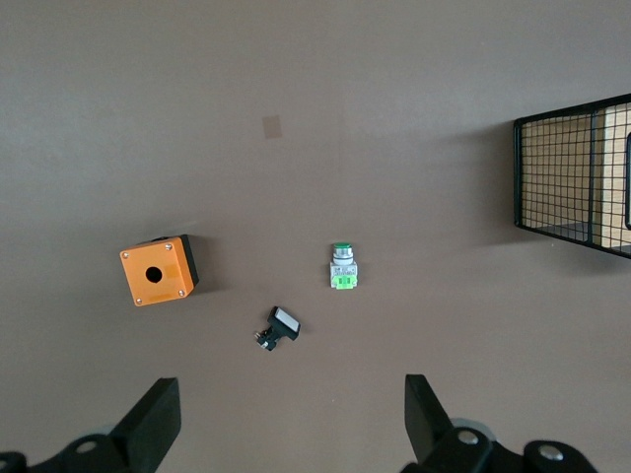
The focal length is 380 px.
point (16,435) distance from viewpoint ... 60.5 centimeters.
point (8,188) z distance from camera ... 53.2 centimeters.
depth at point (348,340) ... 59.6 centimeters.
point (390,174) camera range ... 54.8 centimeters.
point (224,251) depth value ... 56.1 centimeters.
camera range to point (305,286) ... 57.6 centimeters.
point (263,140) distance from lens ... 53.2 centimeters.
